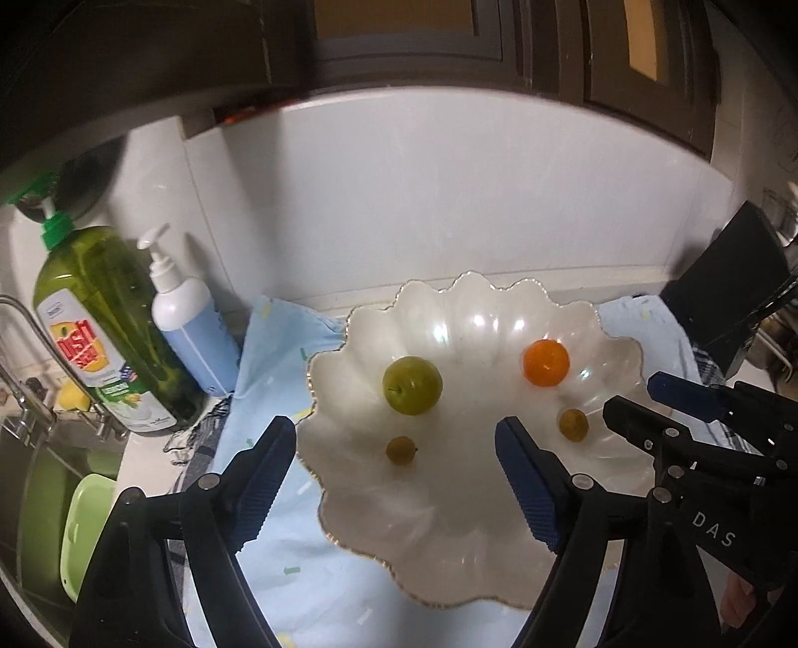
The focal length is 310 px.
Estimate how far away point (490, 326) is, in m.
0.292
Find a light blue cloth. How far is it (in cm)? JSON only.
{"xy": [319, 594], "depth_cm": 15.1}
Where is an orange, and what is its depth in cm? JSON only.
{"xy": [547, 363], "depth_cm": 24.5}
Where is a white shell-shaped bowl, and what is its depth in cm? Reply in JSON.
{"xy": [442, 520], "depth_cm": 18.5}
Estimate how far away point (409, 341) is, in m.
0.285
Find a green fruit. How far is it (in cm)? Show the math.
Location: (411, 381)
Endpoints: (385, 398), (438, 372)
Apparent size = sqrt((438 - 385)^2 + (398 - 372)^2) = 59 px
Real size ≈ 4.7 cm
Depth = focal length * real size / apparent size = 310 * 4.7 / 59 = 24.7 cm
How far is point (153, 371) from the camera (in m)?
0.211
